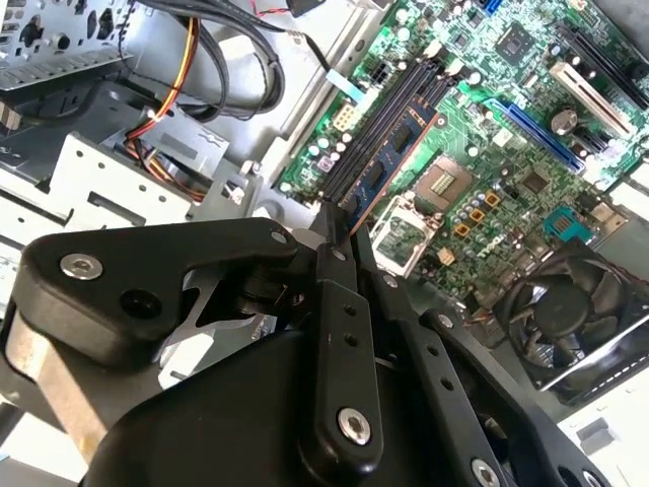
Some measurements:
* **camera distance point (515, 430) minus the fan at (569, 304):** -0.21 meters.
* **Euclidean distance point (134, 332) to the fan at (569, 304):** 0.31 meters.
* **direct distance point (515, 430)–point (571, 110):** 0.31 meters.
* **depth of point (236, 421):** 0.06 meters.
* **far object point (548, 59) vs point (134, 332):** Point (548, 59).
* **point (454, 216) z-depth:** 0.36 meters.
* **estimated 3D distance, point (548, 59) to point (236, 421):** 0.34 meters.
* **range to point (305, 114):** 0.33 meters.
